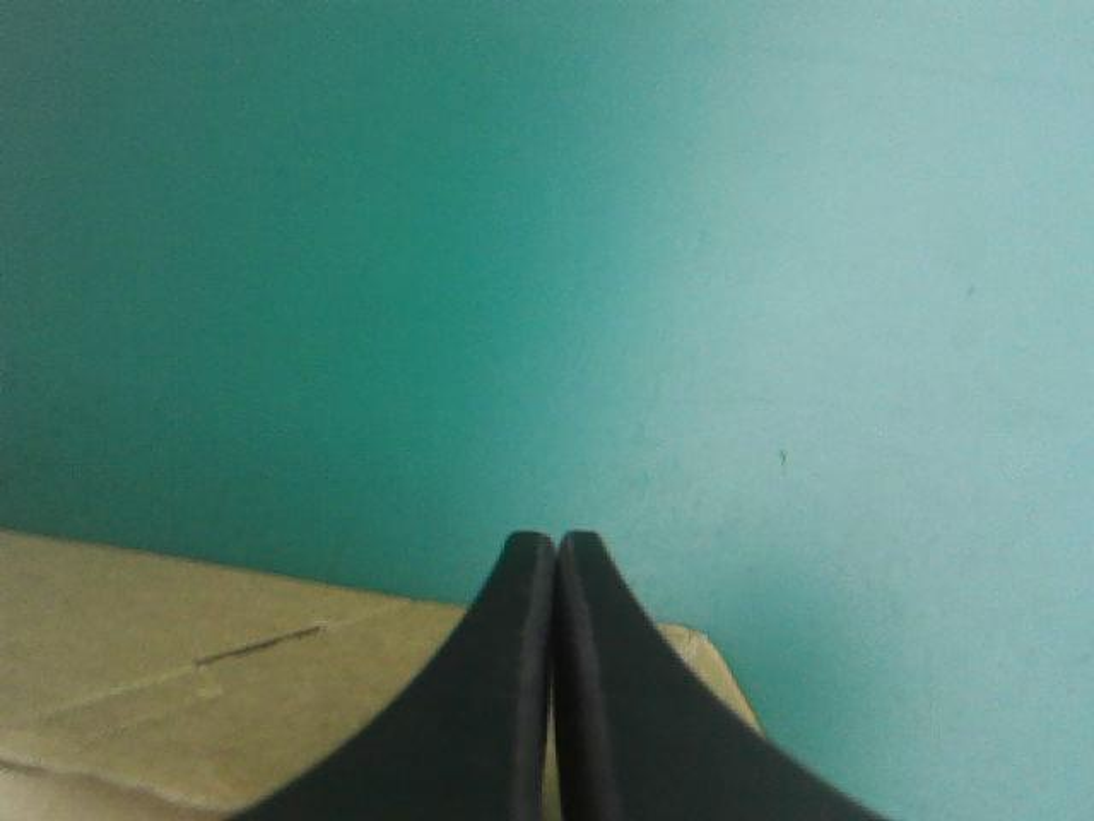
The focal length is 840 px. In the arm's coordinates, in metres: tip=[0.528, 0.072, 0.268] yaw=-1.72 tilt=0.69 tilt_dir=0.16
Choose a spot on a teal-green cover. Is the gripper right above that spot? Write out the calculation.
Teal-green cover: at (718, 257)
Going straight down, the gripper lands at: (671, 611)
Gap right in the image ≈ 0.021 m
Gap up in the image ≈ 0.127 m
Image right, in the arm's axes = (cos(yaw), sin(yaw)) = (cos(-1.72), sin(-1.72)) = (-0.149, -0.989)
Image up, in the arm's axes = (-sin(yaw), cos(yaw)) = (0.989, -0.149)
Move = gap right × image right + gap up × image up = 0.021 × (-0.149, -0.989) + 0.127 × (0.989, -0.149) = (0.122, -0.040) m
Goal = tip + move = (0.528, 0.072) + (0.122, -0.040) = (0.650, 0.032) m
Distance to move = √(0.122² + (-0.040)²) = 0.128 m
Lined up (within 0.02 m)? 0.128 ≥ 0.02, so no
